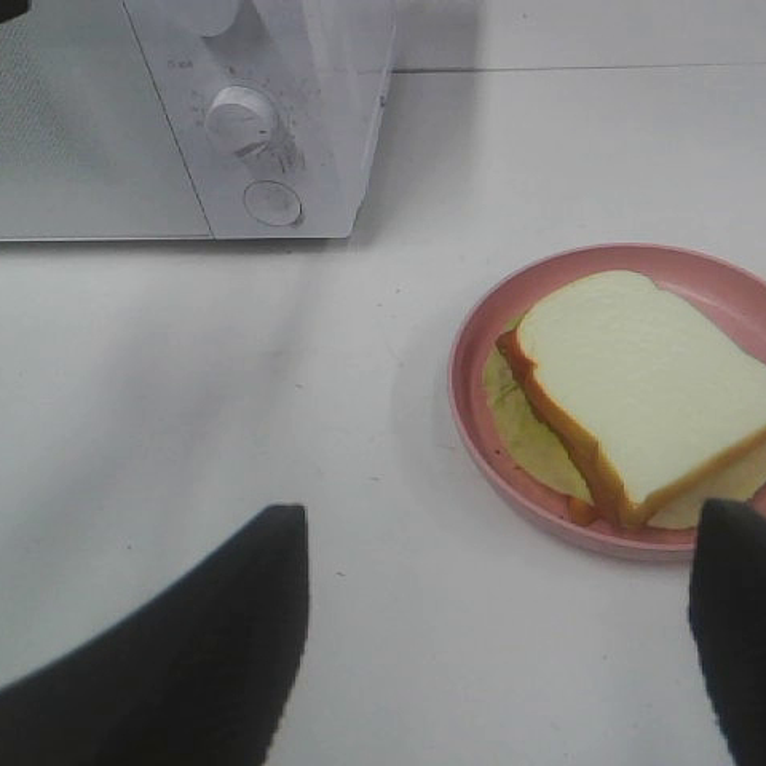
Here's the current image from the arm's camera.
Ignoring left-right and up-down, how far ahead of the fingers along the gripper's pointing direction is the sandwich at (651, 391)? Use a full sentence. Looking down the gripper's axis, the fingertips are behind the sandwich at (651, 391) by 259 millimetres.
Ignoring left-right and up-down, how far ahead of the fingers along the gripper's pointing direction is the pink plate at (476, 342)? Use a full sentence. Looking down the gripper's axis, the fingertips are behind the pink plate at (476, 342) by 323 millimetres.
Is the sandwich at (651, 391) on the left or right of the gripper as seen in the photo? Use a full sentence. The lateral correction needed for the sandwich at (651, 391) is to the right.
